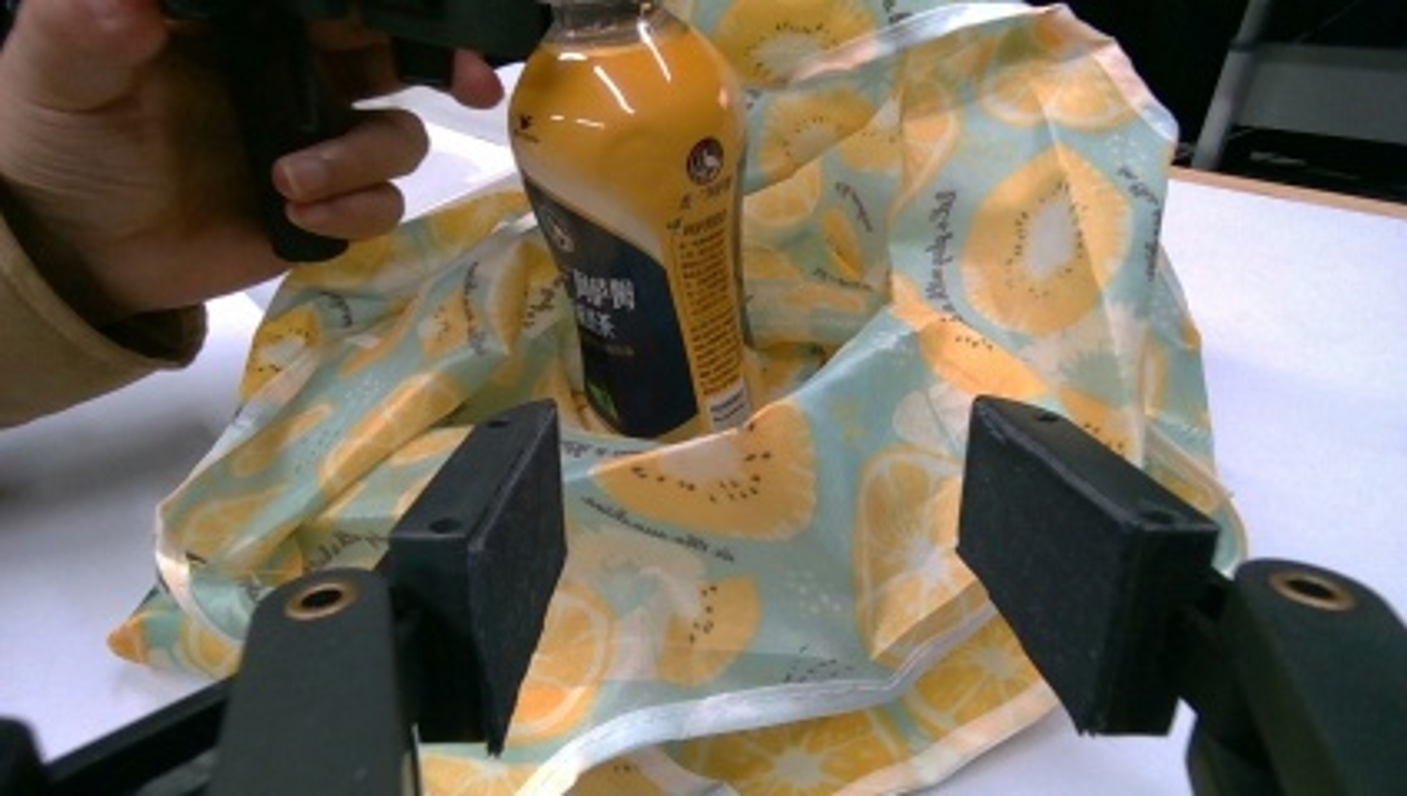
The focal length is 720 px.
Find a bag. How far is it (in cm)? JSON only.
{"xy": [997, 250], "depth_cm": 19.8}
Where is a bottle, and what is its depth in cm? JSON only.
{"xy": [642, 213], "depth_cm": 17.3}
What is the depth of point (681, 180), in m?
0.17
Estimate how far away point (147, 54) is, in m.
0.18
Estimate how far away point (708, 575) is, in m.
0.16
